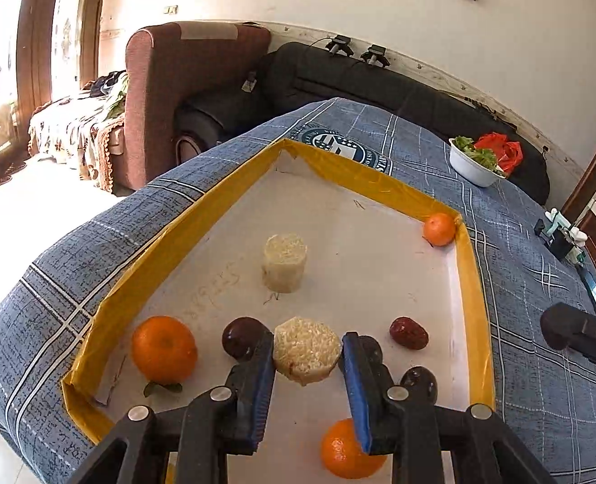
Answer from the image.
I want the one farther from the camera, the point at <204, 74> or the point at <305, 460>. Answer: The point at <204, 74>
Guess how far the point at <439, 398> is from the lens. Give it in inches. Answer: Approx. 6.2 inches
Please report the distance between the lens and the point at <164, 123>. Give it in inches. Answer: Approx. 45.7 inches
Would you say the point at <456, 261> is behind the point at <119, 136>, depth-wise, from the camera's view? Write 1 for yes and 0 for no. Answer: 0
